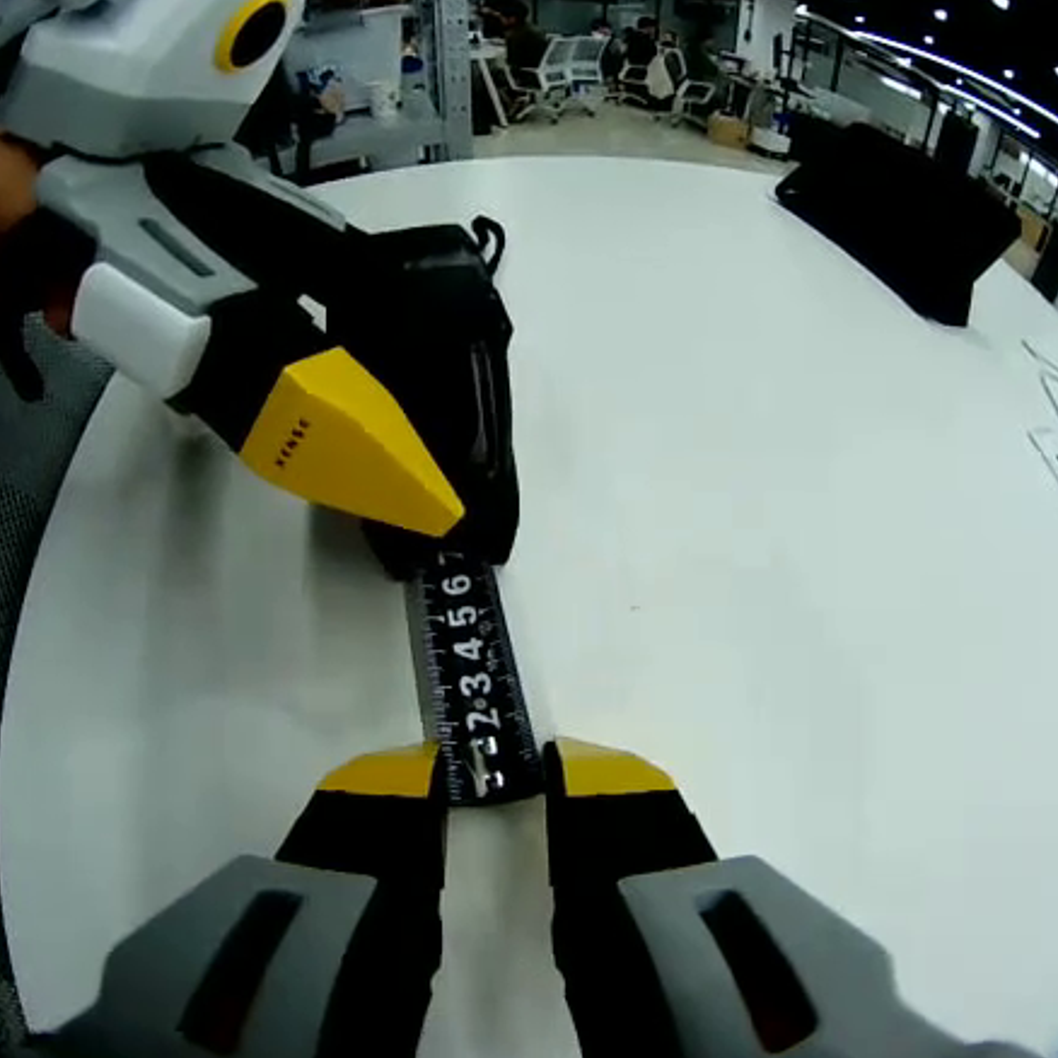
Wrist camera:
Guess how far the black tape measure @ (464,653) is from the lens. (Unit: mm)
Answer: 127 mm.
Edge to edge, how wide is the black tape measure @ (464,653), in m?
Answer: 0.023 m.
